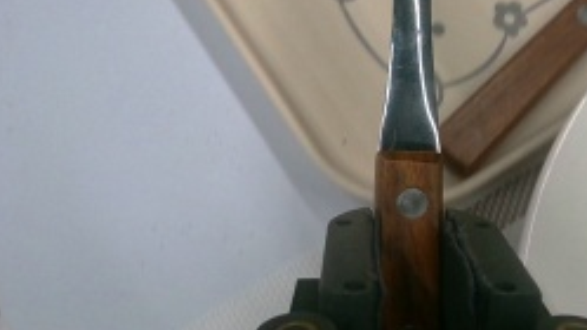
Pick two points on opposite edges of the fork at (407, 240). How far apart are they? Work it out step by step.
Actual size ≈ 1.1 cm
Edges: (380, 240), (439, 240)
Apparent size = 439 - 380 = 59 px
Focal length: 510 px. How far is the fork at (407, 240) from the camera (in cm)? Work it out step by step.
Distance = focal length * actual size / apparent size = 510 * 1.1 / 59 = 9.5 cm
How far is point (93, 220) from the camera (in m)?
0.157
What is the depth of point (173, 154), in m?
0.160
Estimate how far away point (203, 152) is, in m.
0.160
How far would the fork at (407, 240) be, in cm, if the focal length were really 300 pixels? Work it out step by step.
Distance = focal length * actual size / apparent size = 300 * 1.1 / 59 = 5.6 cm
